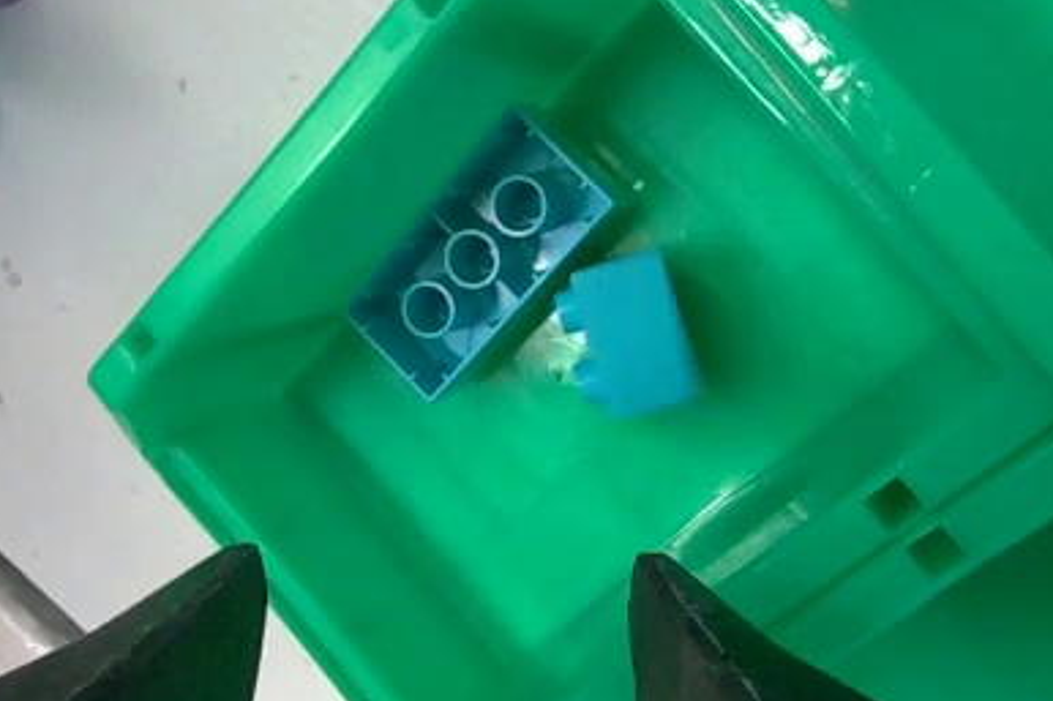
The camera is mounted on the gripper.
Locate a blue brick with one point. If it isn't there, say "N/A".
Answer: [484, 285]
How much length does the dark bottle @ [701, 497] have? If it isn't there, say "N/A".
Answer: N/A
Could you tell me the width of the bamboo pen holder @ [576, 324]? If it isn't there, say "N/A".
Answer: N/A
